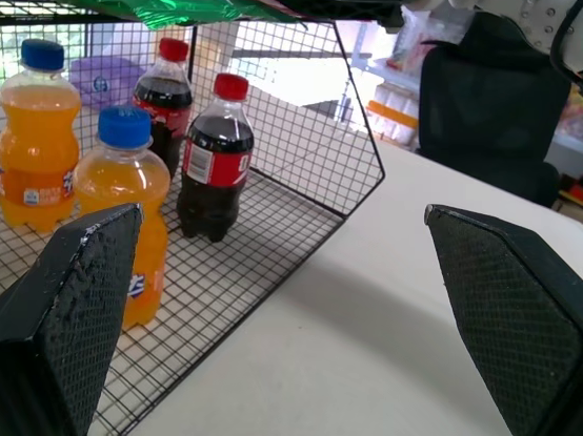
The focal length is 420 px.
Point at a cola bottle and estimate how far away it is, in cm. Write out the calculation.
Position in the image: (219, 141)
Endpoints: (199, 233), (234, 76)
Size in the image = √((234 - 199)² + (233 - 76)²) = 161 px
True size ≈ 14.3 cm
Depth = focal length · true size / size in the image = 420 · 14.3 / 161 = 37.3 cm
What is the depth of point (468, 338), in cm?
8.4
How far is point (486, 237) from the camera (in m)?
0.078
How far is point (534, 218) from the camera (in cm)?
61.2
